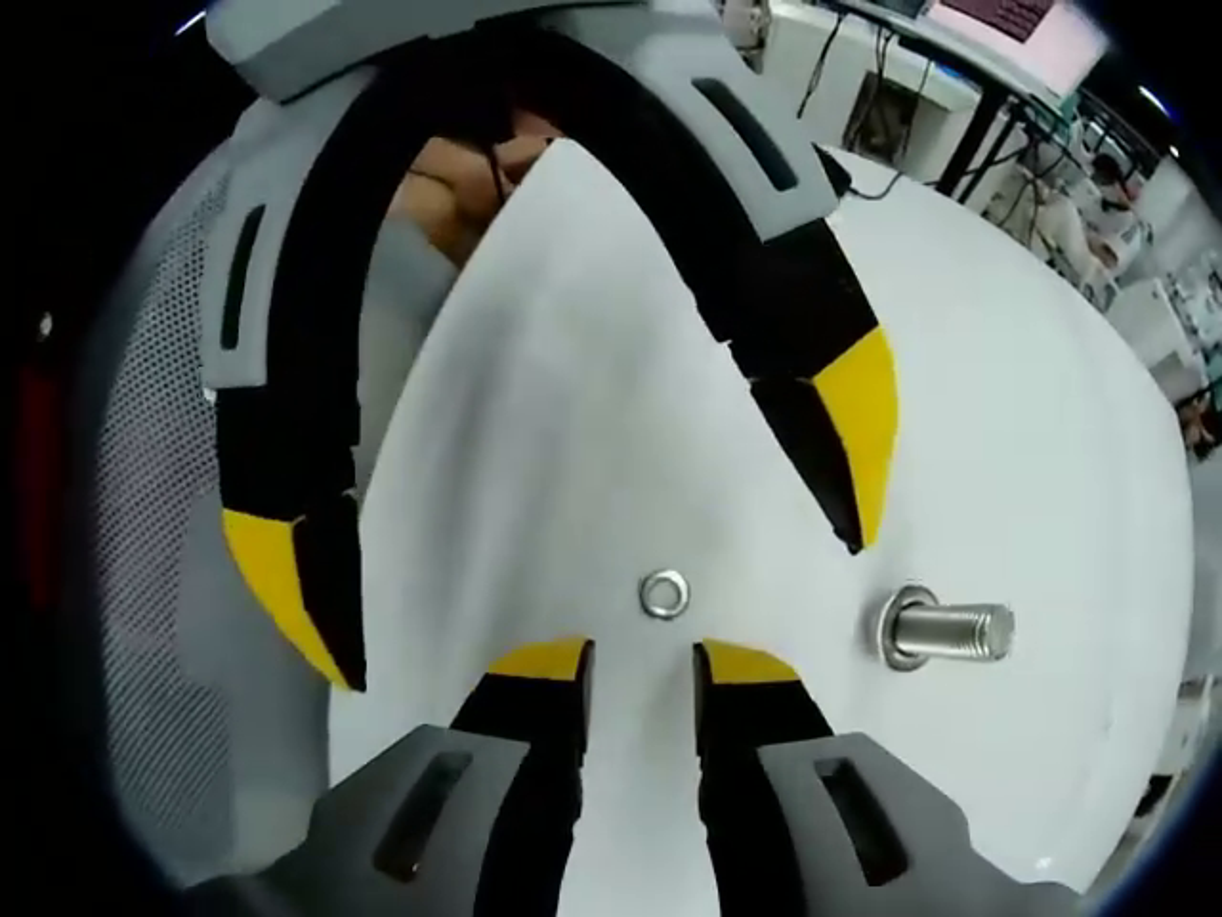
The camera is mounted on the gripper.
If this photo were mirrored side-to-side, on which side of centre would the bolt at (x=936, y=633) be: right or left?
left
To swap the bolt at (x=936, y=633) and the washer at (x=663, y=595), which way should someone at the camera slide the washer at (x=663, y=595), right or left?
right
